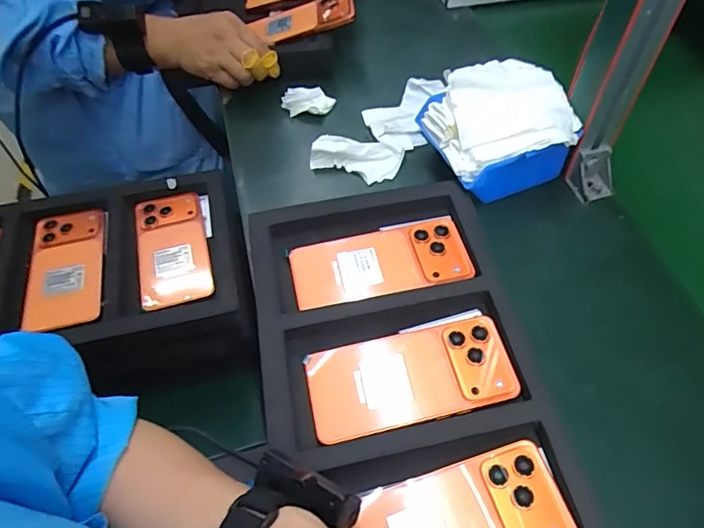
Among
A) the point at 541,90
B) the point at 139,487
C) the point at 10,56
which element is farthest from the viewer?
the point at 10,56

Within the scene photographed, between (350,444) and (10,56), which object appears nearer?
(350,444)

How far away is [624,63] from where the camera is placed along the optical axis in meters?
0.437

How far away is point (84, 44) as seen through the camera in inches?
23.34

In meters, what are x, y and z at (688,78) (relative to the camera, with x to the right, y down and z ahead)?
(0.679, -0.375, 0.989)

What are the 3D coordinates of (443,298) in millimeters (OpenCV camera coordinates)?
(81, 30, 442)

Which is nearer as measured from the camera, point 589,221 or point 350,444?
point 350,444

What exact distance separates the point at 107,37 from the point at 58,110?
0.690 feet

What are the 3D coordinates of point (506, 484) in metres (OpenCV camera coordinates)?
(0.111, 0.157, 0.357)

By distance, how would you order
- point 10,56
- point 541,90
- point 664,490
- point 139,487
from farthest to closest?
point 10,56, point 541,90, point 664,490, point 139,487

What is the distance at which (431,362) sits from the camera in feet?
1.372

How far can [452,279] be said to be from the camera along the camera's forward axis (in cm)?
45.8

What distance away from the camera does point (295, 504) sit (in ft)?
0.970

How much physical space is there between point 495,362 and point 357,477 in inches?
5.63

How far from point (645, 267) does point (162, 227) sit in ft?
1.740

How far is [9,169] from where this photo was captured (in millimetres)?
1373

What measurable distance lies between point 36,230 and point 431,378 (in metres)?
0.481

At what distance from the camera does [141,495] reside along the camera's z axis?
12.35 inches

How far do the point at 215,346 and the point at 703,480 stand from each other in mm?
471

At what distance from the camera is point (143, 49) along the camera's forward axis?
2.019 ft

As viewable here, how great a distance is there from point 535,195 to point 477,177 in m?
0.089

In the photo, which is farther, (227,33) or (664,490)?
(227,33)

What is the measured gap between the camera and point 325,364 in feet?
1.386
